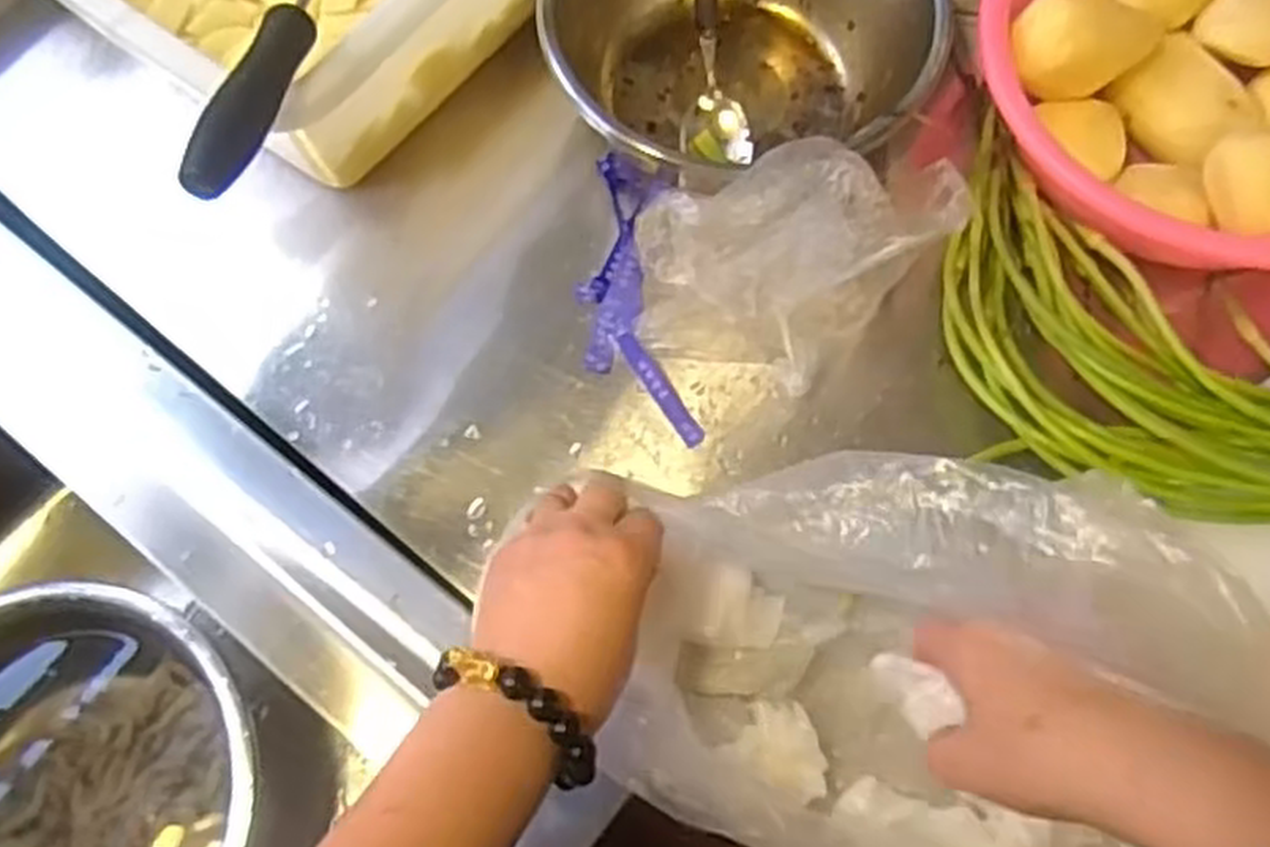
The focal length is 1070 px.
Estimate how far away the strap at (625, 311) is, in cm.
59.0
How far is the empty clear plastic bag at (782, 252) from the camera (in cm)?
52.2
